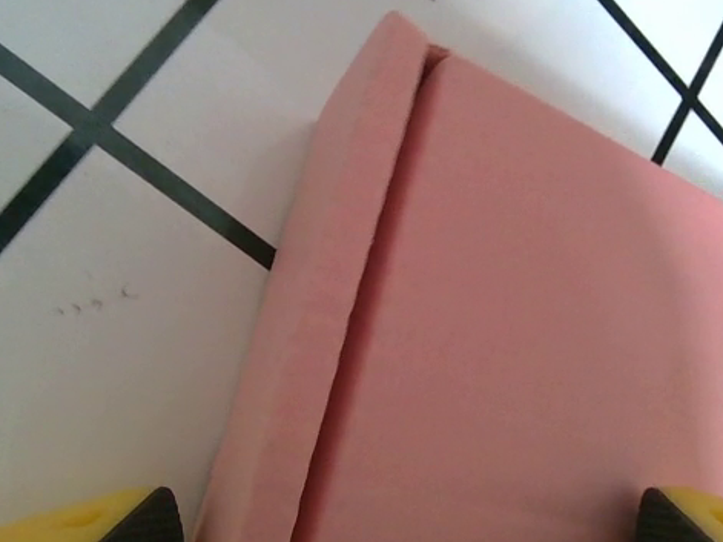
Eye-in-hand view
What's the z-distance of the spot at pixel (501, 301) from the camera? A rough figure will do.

3 inches

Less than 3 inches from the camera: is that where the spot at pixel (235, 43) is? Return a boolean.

False

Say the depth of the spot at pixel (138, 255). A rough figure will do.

4 inches

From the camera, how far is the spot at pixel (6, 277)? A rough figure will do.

4 inches

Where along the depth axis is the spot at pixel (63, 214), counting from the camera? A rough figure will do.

4 inches

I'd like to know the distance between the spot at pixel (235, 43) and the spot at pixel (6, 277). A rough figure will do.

2 inches

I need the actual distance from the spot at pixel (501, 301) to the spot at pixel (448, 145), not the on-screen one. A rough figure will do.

1 inch

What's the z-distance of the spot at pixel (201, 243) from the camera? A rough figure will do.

4 inches

